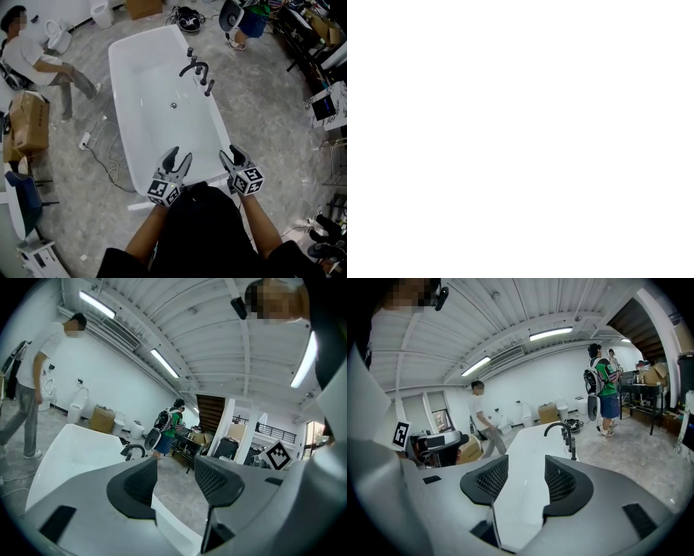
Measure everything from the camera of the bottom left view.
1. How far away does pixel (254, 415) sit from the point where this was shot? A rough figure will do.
approximately 185 centimetres
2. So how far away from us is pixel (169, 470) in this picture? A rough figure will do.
approximately 188 centimetres
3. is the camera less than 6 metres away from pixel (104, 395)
yes
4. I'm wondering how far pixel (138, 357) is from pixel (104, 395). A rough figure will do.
approximately 194 centimetres
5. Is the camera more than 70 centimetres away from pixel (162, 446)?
yes
